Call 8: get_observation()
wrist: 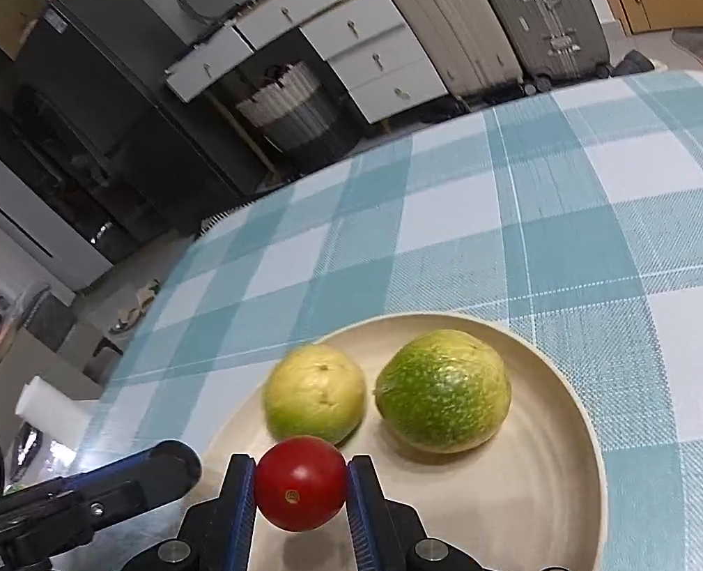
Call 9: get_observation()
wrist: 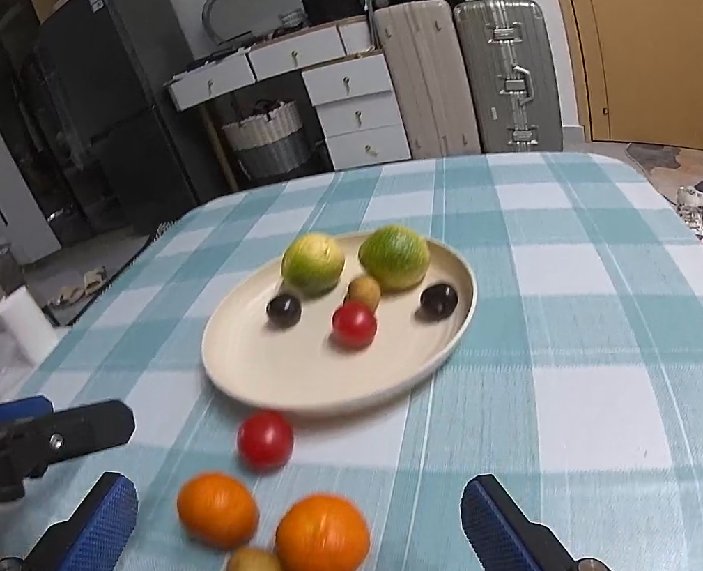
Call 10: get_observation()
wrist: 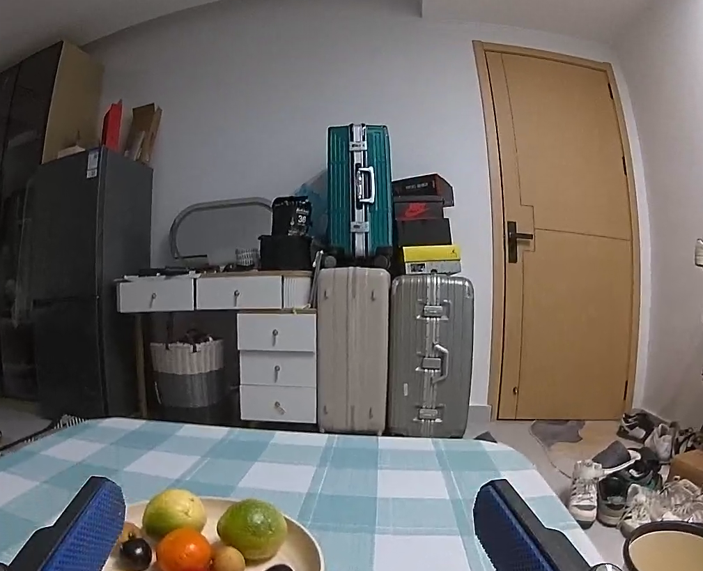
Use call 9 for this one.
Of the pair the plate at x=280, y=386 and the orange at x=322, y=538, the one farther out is the plate.
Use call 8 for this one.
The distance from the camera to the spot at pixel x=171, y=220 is 2588 mm.
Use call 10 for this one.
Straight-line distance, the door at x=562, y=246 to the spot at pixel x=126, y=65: 3723 mm.
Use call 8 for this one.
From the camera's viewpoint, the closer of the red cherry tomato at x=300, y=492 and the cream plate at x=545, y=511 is the red cherry tomato.
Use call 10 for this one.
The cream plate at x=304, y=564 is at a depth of 262 mm.
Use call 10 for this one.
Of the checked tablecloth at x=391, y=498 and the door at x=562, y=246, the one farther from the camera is the door.
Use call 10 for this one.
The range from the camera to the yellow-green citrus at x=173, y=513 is 276 mm.
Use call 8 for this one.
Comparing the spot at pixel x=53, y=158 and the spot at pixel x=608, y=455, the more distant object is the spot at pixel x=53, y=158.
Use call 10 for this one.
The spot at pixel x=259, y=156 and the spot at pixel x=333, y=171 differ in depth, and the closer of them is the spot at pixel x=333, y=171.
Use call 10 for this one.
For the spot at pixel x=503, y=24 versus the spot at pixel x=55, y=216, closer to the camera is the spot at pixel x=55, y=216.
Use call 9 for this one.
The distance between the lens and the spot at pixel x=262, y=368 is 296 mm.
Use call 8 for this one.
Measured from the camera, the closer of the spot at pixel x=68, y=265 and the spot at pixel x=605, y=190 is the spot at pixel x=605, y=190.
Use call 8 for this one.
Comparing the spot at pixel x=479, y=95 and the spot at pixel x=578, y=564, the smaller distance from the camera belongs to the spot at pixel x=578, y=564.
